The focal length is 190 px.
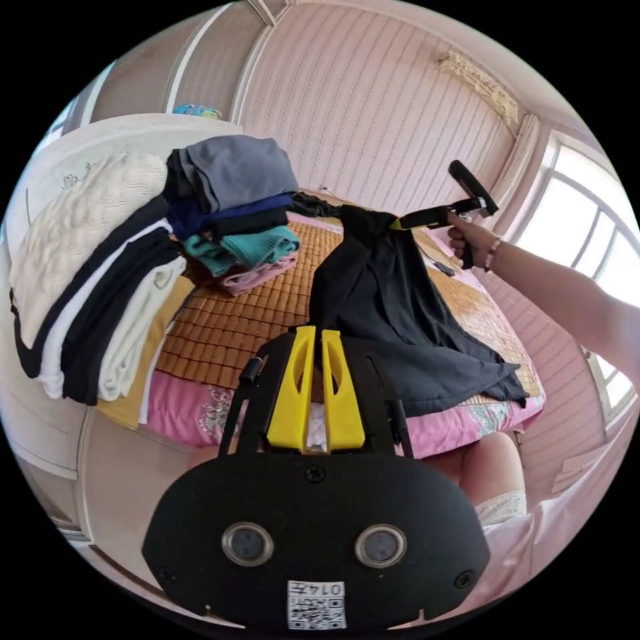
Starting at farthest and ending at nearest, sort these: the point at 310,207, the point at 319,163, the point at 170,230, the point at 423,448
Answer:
1. the point at 319,163
2. the point at 310,207
3. the point at 423,448
4. the point at 170,230

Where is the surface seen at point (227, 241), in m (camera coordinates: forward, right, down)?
(0.351, -0.205, -0.185)

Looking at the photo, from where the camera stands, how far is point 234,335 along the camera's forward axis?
1.262 feet

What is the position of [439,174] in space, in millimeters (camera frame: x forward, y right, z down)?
(1444, 1309, -1716)

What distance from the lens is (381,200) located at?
1.782 metres

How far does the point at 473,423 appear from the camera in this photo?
405mm

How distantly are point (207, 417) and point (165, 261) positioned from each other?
0.958 ft

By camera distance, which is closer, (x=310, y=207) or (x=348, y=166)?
(x=310, y=207)

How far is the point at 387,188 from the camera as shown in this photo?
1670 millimetres

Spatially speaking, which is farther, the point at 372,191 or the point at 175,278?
the point at 372,191

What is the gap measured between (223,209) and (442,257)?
1.681 m

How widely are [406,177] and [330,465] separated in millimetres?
2425

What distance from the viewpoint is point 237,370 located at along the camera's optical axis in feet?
1.108

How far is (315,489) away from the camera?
42 millimetres

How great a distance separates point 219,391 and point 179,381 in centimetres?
8.9

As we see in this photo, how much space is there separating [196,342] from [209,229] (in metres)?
0.245

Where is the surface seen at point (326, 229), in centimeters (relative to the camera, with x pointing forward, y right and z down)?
(95.5, 1.9, -53.8)

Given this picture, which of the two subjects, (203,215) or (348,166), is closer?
(203,215)

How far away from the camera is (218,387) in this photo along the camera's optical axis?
309 mm

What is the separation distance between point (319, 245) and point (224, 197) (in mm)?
514

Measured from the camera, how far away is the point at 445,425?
0.383 metres

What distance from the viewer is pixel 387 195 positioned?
1.734 meters

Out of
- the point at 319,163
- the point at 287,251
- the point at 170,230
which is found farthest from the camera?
the point at 319,163
